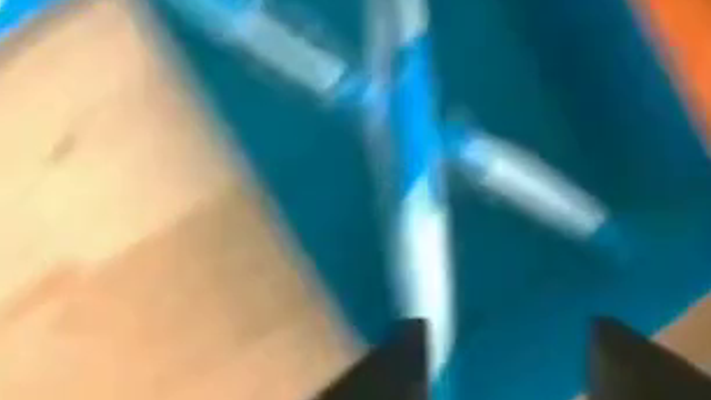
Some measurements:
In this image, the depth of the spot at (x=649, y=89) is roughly 234 mm.
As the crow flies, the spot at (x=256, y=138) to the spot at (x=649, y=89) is 129 mm.
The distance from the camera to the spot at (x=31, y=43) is 243 mm.
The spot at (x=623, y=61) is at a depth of 237 mm.
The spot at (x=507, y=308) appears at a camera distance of 270 mm.
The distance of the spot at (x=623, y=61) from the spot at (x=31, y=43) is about 186 mm.
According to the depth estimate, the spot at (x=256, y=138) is 254 mm from the camera.
